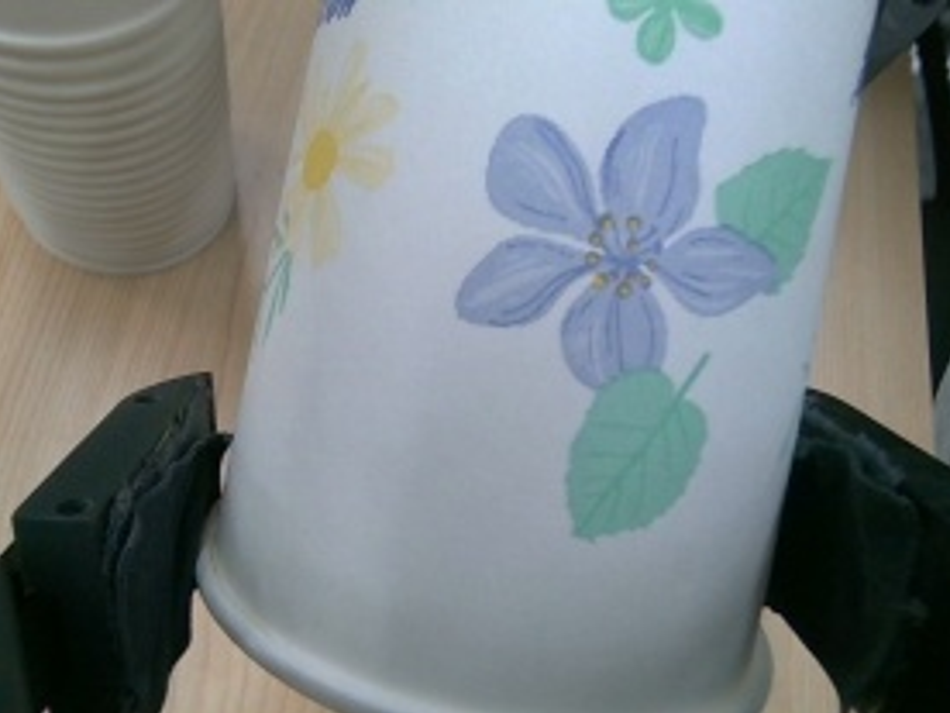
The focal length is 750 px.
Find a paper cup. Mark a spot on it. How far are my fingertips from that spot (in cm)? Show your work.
Where the fingertips would meet: pixel (459, 462), depth ≈ 11.4 cm
Paper cup: pixel (493, 525), depth ≈ 6.8 cm
Ahead = object depth - fingertip depth = 6.8 - 11.4 = -4.6 cm
Right of the fingertips ≈ -0.1 cm
Down from the fingertips ≈ 0.3 cm
Straight-line distance = sqrt(ahead^2 + right^2 + down^2) = sqrt((-4.6)^2 + (-0.1)^2 + 0.3^2) = 4.6 cm
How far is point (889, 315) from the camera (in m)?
0.283
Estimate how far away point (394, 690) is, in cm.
7.1
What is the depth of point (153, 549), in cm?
7.8
